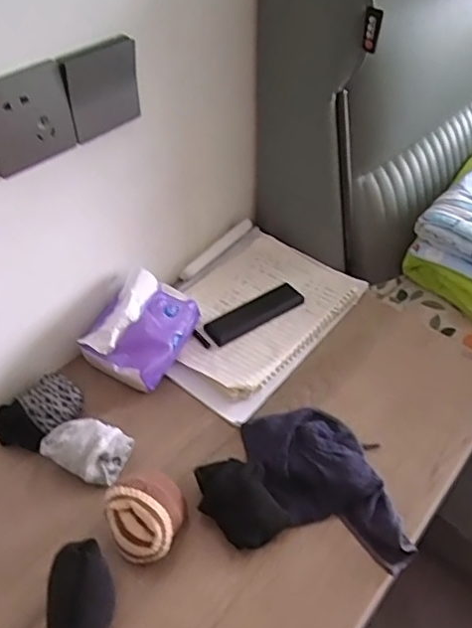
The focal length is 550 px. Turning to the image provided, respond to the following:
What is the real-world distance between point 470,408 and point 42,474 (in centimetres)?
47.7

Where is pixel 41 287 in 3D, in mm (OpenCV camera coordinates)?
(-231, -32, 652)

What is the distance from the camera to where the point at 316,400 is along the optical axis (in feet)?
2.17

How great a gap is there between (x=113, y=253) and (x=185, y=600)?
0.41m

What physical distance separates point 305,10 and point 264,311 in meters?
0.37

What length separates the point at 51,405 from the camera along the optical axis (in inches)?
23.82

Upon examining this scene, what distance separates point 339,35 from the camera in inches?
24.44

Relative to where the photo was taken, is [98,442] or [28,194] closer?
[98,442]

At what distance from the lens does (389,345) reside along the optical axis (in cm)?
71.6

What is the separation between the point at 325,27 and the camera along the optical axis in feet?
2.05

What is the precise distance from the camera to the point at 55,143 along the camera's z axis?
0.51 meters

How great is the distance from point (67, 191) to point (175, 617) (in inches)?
18.50

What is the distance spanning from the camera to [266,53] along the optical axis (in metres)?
0.74

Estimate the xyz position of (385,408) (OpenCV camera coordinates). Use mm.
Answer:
(172, 108, 654)

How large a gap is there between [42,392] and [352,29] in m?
0.53

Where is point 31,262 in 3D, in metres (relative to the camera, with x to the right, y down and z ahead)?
(-0.242, -0.061, 0.645)

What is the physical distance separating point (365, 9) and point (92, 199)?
1.253 feet

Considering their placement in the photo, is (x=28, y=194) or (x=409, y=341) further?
(x=409, y=341)

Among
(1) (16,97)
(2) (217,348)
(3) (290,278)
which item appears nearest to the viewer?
(1) (16,97)

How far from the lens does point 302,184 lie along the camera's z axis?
3.040 ft

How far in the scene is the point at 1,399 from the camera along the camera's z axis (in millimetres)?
624

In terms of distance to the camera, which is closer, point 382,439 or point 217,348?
point 382,439

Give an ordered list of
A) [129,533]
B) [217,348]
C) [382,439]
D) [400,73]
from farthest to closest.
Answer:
[400,73] > [217,348] > [382,439] > [129,533]
